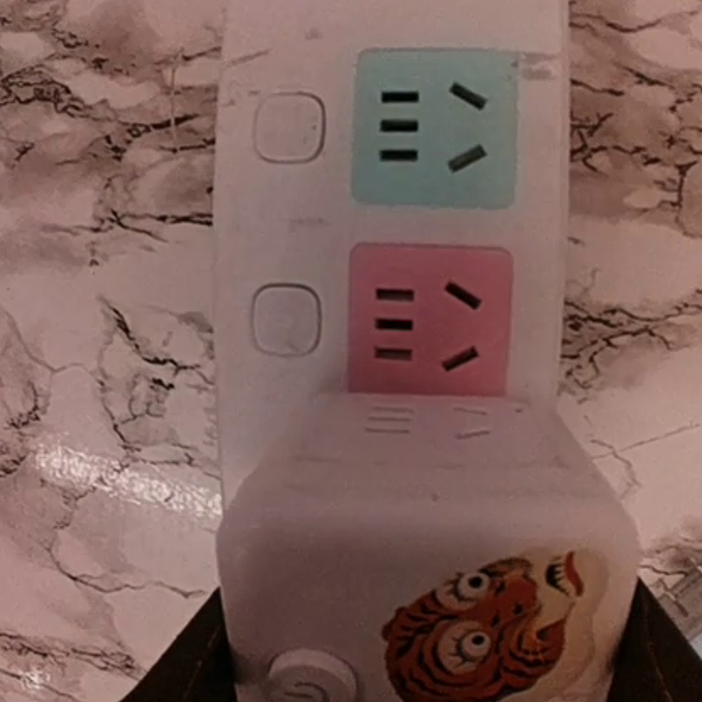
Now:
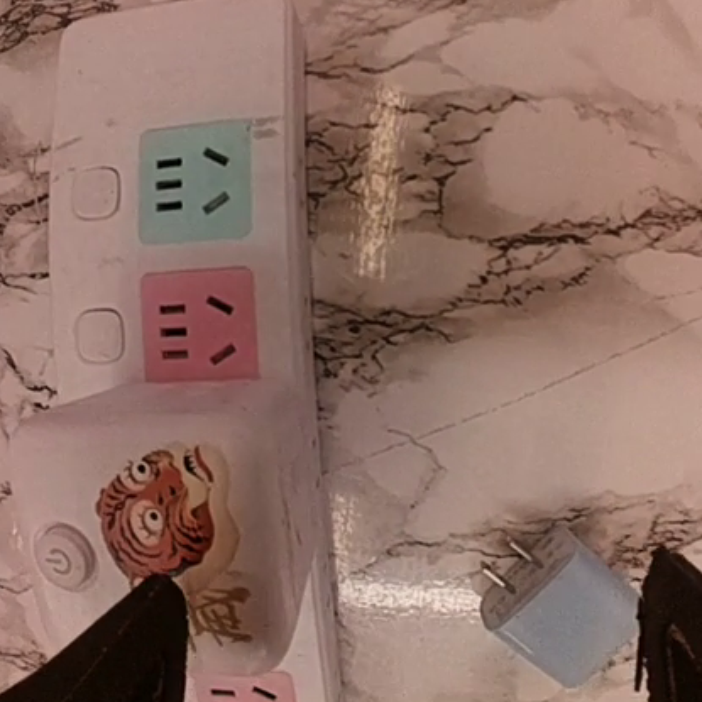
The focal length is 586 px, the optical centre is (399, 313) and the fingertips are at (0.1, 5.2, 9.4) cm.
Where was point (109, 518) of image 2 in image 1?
[402, 643]
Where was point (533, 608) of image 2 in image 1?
out of view
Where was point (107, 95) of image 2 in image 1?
out of view
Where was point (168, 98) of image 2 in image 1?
[401, 12]
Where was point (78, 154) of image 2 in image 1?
[264, 73]
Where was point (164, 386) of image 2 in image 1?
[389, 404]
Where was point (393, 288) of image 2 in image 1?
[621, 284]
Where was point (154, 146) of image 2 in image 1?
[378, 72]
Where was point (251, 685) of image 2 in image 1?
out of view
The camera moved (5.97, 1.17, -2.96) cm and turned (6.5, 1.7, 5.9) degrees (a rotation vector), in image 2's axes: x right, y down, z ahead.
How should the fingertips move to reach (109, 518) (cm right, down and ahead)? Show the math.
In image 1: (402, 643)
Lens distortion: too large to triangulate
Depth by eye ≈ 9.8 cm
Right of the camera ≈ -5.5 cm
Down from the camera ≈ 3.9 cm
From the fingertips = (right, down, depth) - fingertips = (-5.5, 3.9, 9.8) - (0.1, 5.2, 9.4) = (-5.6, -1.3, 0.4) cm
If I closed now, would that point be between the fingertips? no
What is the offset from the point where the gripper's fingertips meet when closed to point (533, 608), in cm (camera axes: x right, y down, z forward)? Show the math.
In image 1: out of view, so can't triangulate
Depth by eye ≈ 16.5 cm
Right of the camera ≈ 4.2 cm
Down from the camera ≈ 9.3 cm
From the fingertips = (right, down, depth) - fingertips = (4.2, 9.3, 16.5) - (0.1, 5.2, 9.4) = (4.1, 4.1, 7.1) cm
If I closed now, would that point be between the fingertips? no
